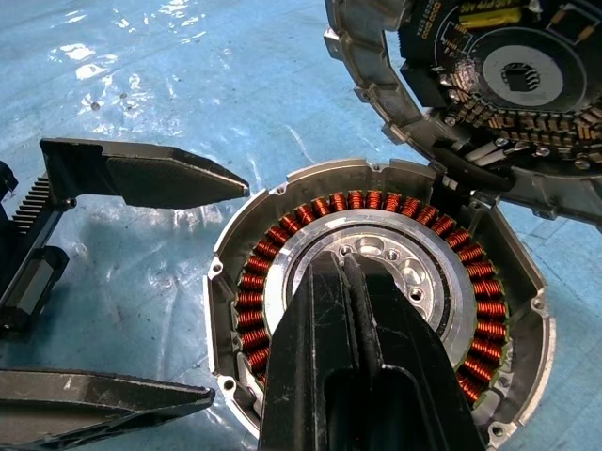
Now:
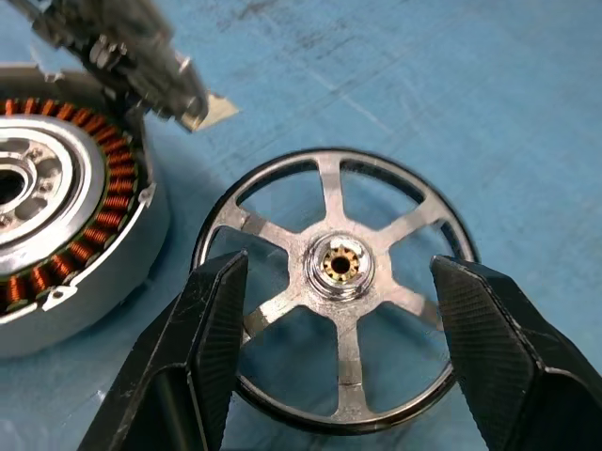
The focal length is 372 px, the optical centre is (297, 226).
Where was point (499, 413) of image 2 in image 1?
on the gripper
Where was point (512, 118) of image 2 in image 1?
out of view
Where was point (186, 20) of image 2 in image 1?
hidden
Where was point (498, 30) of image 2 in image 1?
out of view
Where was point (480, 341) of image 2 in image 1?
on the gripper
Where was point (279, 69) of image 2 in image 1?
hidden
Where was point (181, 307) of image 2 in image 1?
on the gripper
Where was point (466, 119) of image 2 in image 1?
out of view
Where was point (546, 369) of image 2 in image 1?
on the gripper
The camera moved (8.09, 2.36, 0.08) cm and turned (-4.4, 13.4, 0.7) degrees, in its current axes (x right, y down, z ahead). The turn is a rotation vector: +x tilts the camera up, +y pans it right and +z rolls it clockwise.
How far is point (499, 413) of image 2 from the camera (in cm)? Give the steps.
Same point in image 1: it moves with the camera, so can't triangulate
Depth ≈ 6.9 cm
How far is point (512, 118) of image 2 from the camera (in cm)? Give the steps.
Same point in image 1: out of view, so can't triangulate
Depth ≈ 18.5 cm
